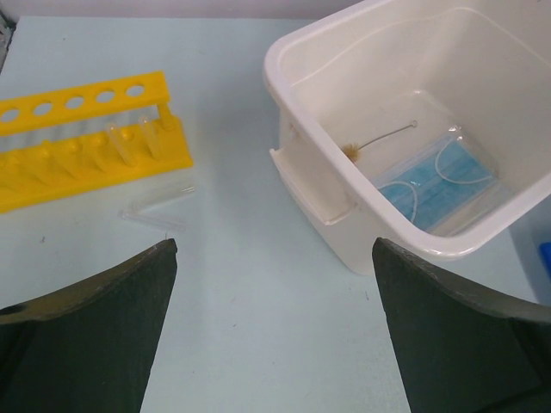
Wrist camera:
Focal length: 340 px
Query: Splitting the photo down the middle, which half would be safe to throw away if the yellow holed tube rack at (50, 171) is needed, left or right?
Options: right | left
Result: right
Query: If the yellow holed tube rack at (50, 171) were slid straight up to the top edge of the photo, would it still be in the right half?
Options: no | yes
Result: no
